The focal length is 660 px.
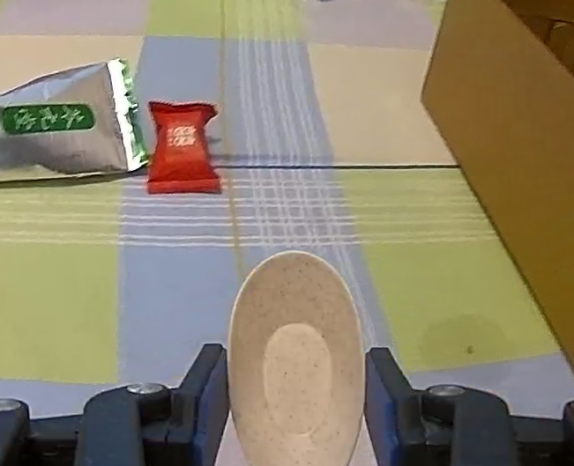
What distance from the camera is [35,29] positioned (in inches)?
20.98

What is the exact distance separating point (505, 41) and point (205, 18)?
30.0 cm

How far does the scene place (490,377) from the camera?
13.38 inches

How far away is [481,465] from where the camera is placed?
79mm

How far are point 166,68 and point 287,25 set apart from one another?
0.462ft

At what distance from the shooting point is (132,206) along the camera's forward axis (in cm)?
40.0

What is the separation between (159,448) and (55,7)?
0.562m

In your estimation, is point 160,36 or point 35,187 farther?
point 160,36

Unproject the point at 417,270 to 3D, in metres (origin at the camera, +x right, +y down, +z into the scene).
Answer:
(0.079, 0.023, 0.395)

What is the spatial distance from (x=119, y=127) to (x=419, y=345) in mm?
235

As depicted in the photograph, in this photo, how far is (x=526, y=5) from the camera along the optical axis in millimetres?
474

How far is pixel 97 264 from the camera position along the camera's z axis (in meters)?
0.361

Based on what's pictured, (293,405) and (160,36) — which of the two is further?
(160,36)

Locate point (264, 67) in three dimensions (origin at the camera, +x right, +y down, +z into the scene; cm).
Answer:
(-1.9, -13.7, 53.5)

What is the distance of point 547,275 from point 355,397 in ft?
0.854

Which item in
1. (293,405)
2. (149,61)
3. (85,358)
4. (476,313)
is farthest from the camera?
(149,61)

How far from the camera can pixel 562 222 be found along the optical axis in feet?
1.147

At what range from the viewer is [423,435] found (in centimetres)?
10.3

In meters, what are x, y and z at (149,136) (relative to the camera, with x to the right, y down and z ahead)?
(-0.096, -0.067, 0.447)

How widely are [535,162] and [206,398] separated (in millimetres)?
309

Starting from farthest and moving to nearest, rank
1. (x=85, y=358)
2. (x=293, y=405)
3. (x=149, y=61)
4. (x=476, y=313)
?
1. (x=149, y=61)
2. (x=476, y=313)
3. (x=85, y=358)
4. (x=293, y=405)

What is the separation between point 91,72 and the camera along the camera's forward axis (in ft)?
1.394
